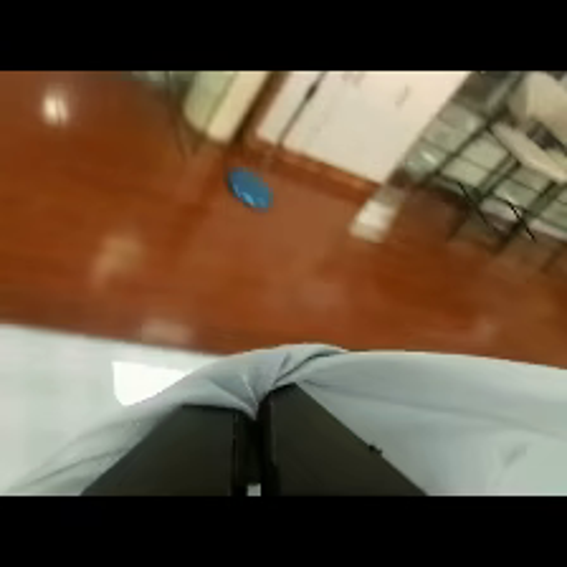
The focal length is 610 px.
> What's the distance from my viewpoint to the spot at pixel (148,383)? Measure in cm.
79.3cm
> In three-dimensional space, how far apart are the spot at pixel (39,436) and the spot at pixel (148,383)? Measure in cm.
16.1cm
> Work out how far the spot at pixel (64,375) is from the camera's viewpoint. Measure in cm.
74.0cm
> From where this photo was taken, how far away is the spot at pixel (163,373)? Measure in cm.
81.6cm
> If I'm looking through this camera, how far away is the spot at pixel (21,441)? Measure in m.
0.658m
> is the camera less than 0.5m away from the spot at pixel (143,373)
no
